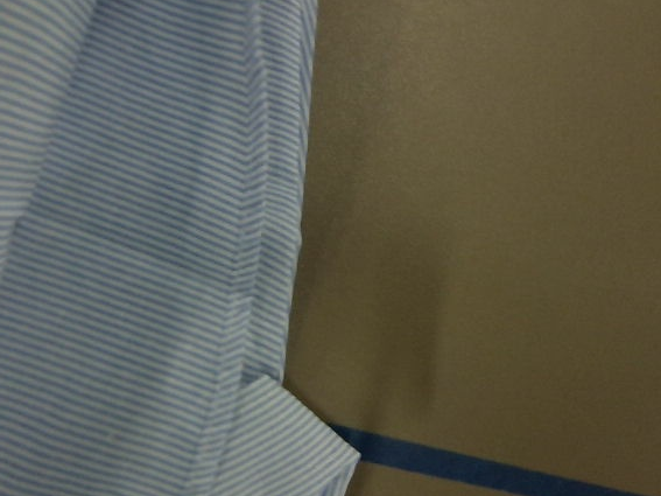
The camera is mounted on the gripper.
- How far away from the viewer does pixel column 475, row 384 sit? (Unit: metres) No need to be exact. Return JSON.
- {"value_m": 0.20}
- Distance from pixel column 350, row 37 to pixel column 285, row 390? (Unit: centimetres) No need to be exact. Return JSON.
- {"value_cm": 12}
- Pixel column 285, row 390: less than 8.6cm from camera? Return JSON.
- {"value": false}
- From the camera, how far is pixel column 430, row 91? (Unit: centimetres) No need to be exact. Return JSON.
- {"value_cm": 20}
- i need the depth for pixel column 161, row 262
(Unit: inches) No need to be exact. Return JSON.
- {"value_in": 6}
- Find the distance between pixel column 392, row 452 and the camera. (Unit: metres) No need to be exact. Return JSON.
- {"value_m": 0.19}
